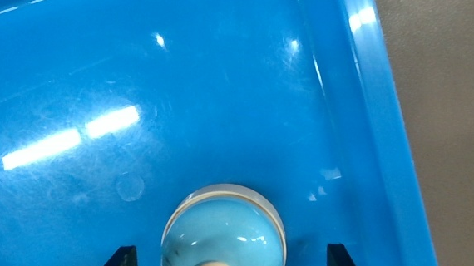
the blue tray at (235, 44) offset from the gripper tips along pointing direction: 0.5 in
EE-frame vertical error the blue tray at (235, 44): 4.1 in up
